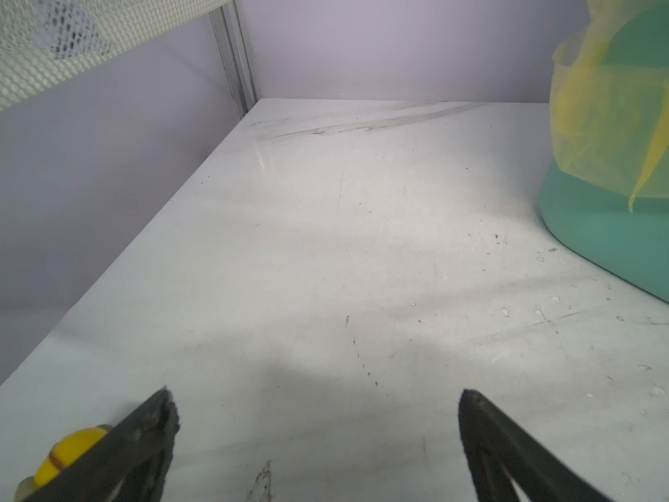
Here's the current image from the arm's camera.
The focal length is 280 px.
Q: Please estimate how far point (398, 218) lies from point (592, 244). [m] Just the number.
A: 0.123
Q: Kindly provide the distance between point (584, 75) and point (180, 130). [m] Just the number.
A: 0.363
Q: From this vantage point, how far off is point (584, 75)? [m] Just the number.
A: 0.143
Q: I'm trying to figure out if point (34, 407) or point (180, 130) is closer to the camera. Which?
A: point (34, 407)
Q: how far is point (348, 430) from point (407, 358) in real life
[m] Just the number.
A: 0.048
